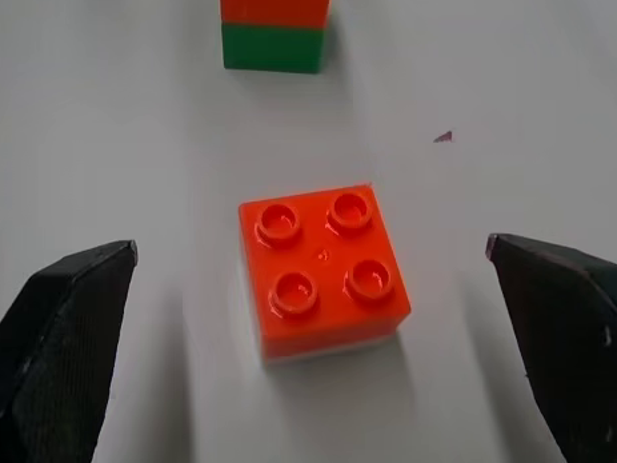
Query: How wide is the small orange brick located at x=325, y=276, so I know how far to open the claw? Report lengths in millimetres.
Result: 31
Query: Tell me how far into the scene the small orange brick located at x=325, y=276 sits, measured from the camera. Report lengths in millimetres.
Result: 110
